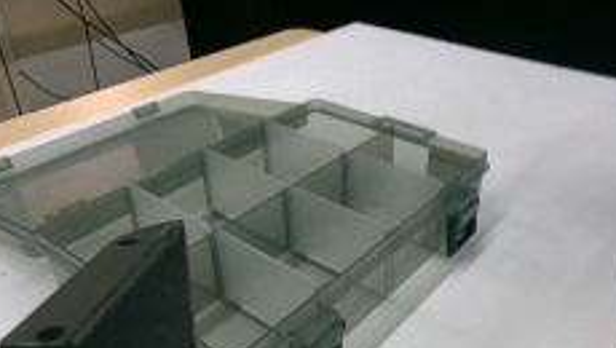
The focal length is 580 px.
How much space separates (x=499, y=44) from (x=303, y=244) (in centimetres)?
77.5

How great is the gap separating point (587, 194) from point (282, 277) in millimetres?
218

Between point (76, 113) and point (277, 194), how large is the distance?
0.315 m

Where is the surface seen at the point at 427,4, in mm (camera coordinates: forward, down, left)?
(1029, -299, -212)

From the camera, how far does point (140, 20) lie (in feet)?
6.033

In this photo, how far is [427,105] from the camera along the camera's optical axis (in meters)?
0.480

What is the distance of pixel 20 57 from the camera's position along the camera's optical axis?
1647 millimetres

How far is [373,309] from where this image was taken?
268 millimetres

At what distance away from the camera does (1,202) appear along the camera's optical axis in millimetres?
358

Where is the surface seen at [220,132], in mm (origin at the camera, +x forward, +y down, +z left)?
(438, -30, 62)

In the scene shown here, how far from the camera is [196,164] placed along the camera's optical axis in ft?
1.081

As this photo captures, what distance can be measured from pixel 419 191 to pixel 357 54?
0.327 metres

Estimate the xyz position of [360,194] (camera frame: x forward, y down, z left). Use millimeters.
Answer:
(326, 12, -30)

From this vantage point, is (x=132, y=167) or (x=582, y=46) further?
(x=582, y=46)

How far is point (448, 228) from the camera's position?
0.291m

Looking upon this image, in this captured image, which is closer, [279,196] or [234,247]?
[234,247]

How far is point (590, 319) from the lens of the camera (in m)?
0.255

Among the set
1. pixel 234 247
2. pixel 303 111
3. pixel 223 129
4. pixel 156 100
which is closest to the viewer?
pixel 234 247

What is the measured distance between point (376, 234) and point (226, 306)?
3.09 inches

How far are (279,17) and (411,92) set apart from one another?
0.855m

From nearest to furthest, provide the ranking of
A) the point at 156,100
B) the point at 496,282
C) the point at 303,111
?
the point at 496,282 → the point at 303,111 → the point at 156,100

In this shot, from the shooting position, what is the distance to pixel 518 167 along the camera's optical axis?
0.384 metres

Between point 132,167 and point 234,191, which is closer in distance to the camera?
point 234,191
